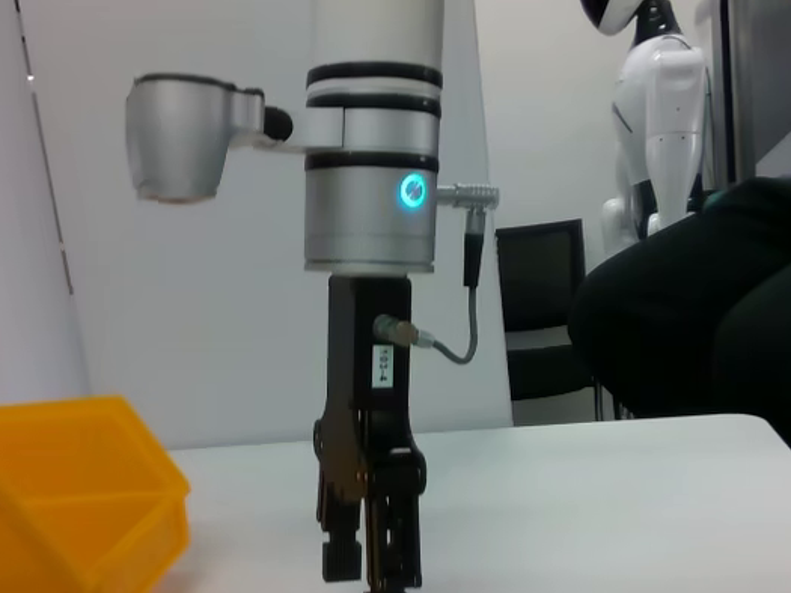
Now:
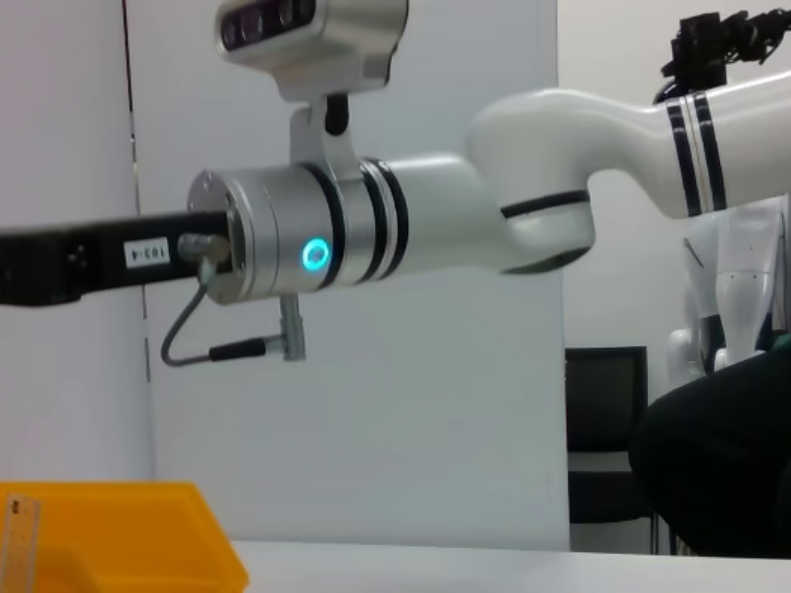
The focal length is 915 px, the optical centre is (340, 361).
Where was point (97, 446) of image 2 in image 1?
[22, 366]
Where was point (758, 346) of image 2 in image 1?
[689, 208]
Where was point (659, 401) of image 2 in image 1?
[595, 271]
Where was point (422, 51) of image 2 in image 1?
out of view
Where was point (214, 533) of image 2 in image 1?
[149, 443]
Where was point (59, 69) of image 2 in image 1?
out of view
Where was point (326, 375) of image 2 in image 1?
[255, 272]
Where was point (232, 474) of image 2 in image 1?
[169, 383]
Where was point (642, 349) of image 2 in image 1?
[577, 222]
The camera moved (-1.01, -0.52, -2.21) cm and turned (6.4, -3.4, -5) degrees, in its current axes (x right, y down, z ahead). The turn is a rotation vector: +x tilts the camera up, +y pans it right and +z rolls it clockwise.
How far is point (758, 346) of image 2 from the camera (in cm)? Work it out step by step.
Match in image 1: (689, 208)
Lens distortion: small
With the camera's turn undone = (689, 208) rotated by (-6.4, 3.4, 5) degrees = (756, 343)
Shift in y = 343 - 346 = -3 px, too small to triangulate
Depth by eye ≈ 181.4 cm
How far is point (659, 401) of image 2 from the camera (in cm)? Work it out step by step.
Match in image 1: (595, 271)
Lens distortion: small
With the camera's turn undone = (595, 271) rotated by (-6.4, 3.4, 5) degrees = (656, 398)
Shift in x = 656 - 659 = -3 px, too small to triangulate
Depth by eye ≈ 125.6 cm
